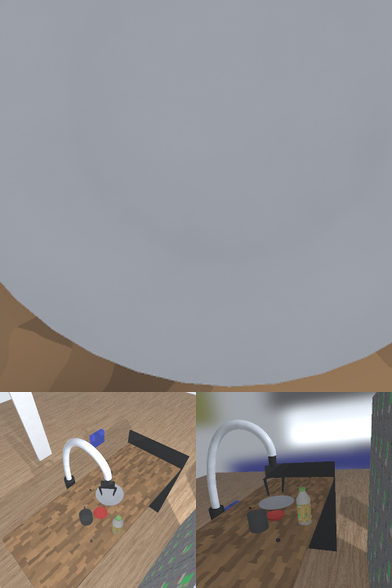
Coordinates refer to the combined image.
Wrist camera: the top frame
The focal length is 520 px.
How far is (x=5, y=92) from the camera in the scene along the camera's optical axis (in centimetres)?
19.4

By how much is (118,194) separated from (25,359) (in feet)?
0.307

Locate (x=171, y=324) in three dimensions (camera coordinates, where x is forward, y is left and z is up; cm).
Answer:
(21.5, 1.0, -5.3)

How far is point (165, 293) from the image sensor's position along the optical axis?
0.709ft

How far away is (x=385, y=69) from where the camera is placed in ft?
0.632

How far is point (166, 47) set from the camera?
0.194 m

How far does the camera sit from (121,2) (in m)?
0.191

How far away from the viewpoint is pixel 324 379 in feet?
0.772

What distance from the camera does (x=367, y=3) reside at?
18.7 cm

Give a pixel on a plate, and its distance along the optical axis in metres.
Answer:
(235, 128), 0.201 metres

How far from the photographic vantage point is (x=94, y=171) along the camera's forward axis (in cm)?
20.9

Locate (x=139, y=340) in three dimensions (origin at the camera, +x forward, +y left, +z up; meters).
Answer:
(0.213, 0.023, -0.059)
